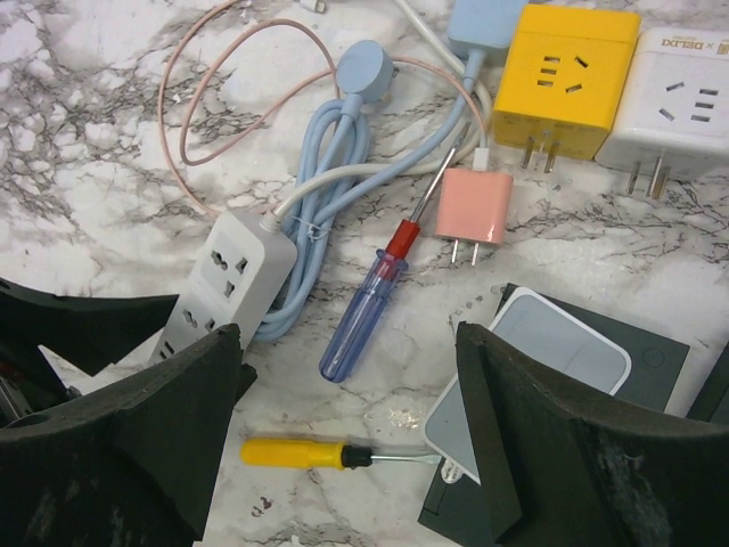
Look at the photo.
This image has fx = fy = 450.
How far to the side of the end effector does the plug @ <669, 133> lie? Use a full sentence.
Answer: I need to move sideways to line up with the plug @ <669, 133>, and the move is 15.1 centimeters right.
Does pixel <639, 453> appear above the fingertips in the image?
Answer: No.
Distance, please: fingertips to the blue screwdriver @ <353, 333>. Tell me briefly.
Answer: Distance from the fingertips to the blue screwdriver @ <353, 333>: 15.0 centimeters.
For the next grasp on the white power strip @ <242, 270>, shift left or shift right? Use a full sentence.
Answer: With the gripper as reference, the white power strip @ <242, 270> sits to the left.
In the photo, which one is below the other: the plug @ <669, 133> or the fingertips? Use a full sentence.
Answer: The fingertips appear below the plug @ <669, 133> in the photo.
